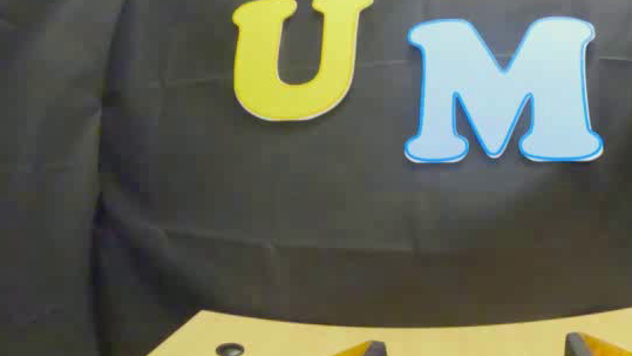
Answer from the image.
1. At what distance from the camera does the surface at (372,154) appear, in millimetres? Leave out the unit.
604
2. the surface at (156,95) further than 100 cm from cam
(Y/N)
N
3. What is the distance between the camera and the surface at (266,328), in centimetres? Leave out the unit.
68.8
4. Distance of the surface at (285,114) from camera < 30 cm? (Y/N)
N
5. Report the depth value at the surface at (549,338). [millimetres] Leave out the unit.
511
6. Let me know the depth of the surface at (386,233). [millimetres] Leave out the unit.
606
